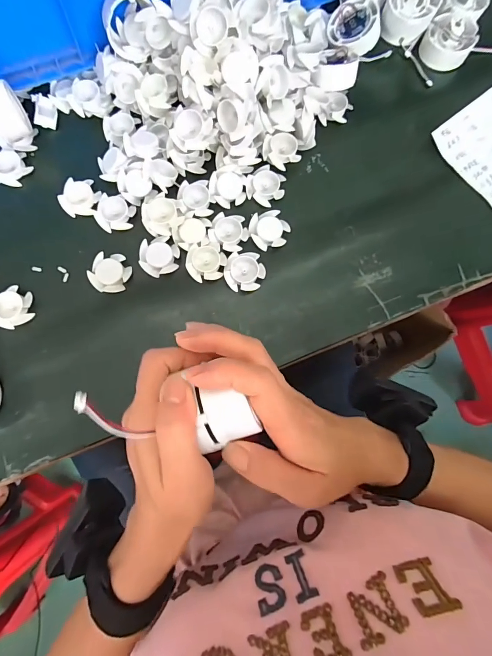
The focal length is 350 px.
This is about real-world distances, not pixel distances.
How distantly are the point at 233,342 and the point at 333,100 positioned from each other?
0.33m

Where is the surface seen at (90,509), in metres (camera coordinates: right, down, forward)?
(-0.113, 0.129, 0.248)

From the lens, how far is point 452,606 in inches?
6.92

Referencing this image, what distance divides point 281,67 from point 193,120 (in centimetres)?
9.8

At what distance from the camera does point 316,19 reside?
1.225ft

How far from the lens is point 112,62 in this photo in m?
0.34

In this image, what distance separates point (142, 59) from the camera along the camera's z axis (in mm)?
350

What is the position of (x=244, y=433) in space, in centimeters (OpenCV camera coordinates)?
(-0.2, 6.2, 21.2)

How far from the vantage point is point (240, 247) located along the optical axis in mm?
358

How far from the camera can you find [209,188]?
14.02 inches

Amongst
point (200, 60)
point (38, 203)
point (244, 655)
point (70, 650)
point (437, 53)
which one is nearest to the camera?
point (244, 655)

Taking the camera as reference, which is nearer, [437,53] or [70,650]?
[70,650]

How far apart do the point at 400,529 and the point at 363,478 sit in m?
0.03

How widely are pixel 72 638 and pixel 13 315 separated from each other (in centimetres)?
26.9

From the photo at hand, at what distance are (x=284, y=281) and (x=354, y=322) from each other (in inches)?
3.22

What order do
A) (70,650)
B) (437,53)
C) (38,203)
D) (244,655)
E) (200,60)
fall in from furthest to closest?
(437,53) > (38,203) > (200,60) > (70,650) > (244,655)

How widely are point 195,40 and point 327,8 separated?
0.650ft

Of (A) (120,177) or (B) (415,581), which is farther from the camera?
(A) (120,177)

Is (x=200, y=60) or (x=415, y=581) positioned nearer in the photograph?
(x=415, y=581)

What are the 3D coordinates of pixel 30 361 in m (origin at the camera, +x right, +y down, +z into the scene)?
(-0.212, 0.031, 0.327)

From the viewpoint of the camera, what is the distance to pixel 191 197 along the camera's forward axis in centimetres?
36.0

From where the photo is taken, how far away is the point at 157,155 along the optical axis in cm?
35.3

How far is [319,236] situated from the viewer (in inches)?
14.53
